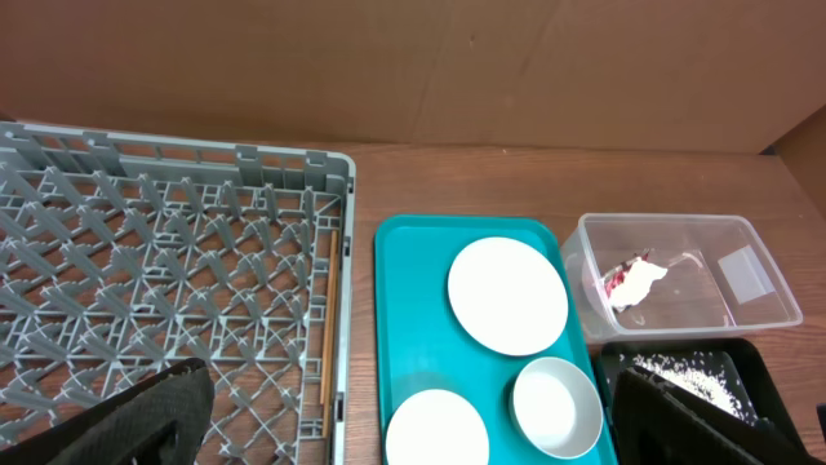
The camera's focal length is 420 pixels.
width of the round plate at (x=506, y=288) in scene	0.186 meters.
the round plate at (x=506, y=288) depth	0.640 meters.
